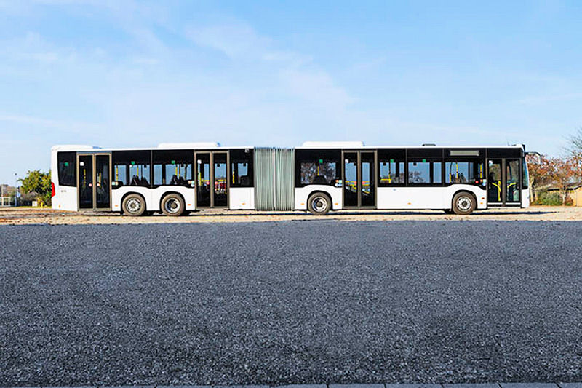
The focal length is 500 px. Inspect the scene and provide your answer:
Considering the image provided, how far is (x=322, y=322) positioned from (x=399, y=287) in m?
1.63

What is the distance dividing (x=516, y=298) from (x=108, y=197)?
54.7ft

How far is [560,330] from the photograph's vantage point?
189 inches

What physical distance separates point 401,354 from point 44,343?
10.5 ft

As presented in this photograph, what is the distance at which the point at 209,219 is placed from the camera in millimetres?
17750

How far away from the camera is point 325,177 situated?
19.2m

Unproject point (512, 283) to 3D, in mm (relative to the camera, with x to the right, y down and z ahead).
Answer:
(2891, 1168, 6480)

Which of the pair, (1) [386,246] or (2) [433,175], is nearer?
(1) [386,246]

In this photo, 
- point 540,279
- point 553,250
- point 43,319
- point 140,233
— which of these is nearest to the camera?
point 43,319

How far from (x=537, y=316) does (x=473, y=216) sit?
13.4 metres

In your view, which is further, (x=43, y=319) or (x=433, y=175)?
(x=433, y=175)

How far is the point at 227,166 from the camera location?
63.3 ft

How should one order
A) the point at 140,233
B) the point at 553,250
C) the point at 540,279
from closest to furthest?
the point at 540,279, the point at 553,250, the point at 140,233

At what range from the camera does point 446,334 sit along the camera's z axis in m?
4.72

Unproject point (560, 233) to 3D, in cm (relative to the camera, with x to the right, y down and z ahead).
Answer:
(561, 82, 1033)

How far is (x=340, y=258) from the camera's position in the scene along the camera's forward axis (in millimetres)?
7820

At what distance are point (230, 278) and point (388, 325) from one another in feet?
8.28

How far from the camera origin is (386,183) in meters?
18.9

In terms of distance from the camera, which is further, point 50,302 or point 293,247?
point 293,247

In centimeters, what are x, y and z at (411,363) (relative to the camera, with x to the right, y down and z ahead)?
(98, 139, 406)

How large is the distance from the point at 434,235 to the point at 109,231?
22.4 feet

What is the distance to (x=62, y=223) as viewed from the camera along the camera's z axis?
1570 centimetres

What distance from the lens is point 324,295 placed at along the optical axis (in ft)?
19.5
